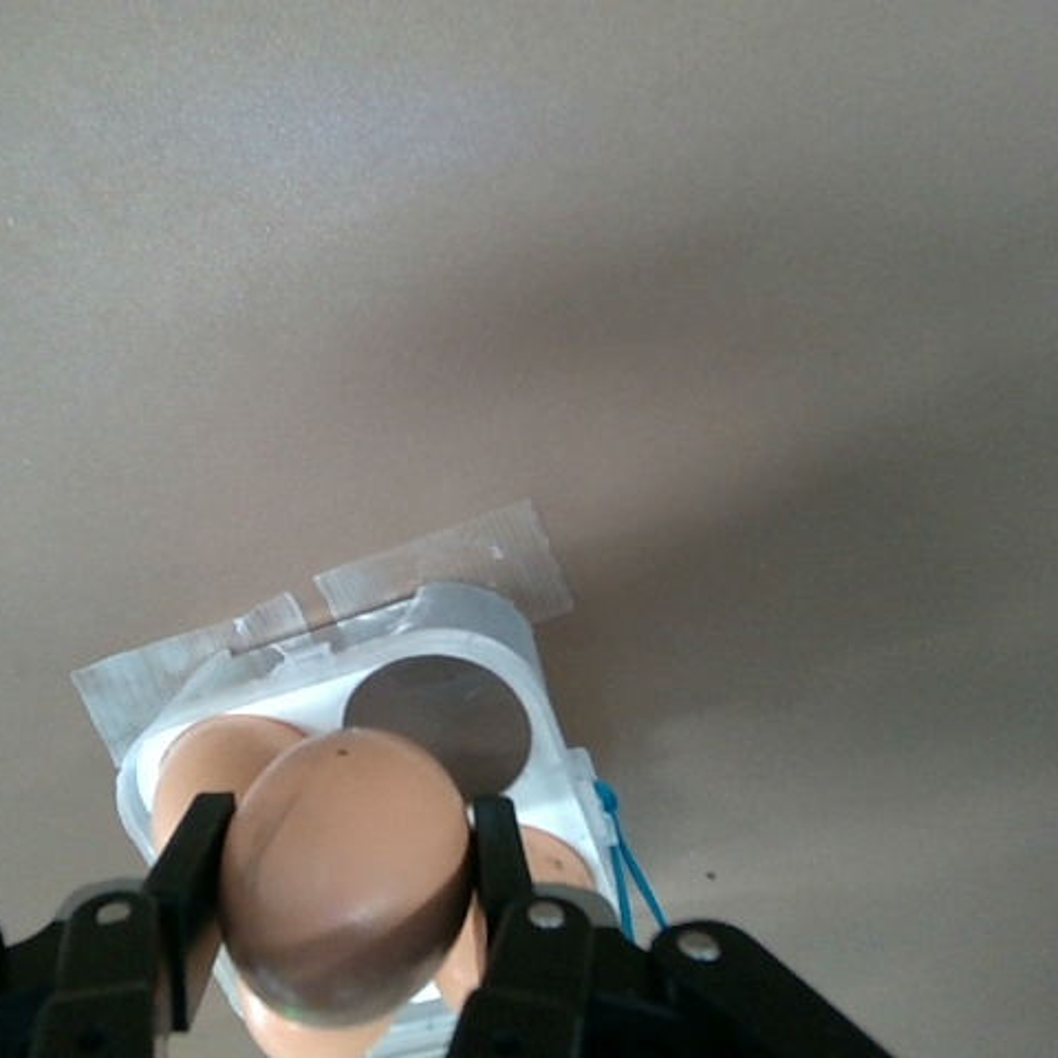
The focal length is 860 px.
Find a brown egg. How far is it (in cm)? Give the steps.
Pixel: (219, 754)
Edge pixels: (152, 826), (261, 716)
Apparent size = sqrt((261 - 152)^2 + (826 - 716)^2) = 155 px
Physical size: about 3.2 cm
Distance = focal length * physical size / apparent size = 860 * 3.2 / 155 = 17.8 cm
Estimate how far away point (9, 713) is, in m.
0.234
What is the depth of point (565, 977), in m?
0.102
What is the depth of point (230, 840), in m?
0.142
